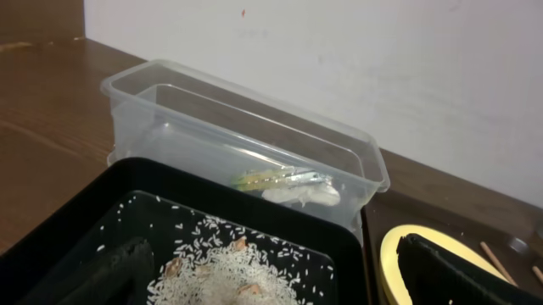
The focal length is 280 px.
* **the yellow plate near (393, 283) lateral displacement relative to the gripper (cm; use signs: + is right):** 13
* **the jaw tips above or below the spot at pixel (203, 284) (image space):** above
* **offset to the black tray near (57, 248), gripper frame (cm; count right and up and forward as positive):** -17, -9, 9
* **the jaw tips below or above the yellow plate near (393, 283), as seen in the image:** above
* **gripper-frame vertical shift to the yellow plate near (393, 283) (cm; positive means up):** -19
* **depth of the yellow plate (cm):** 30
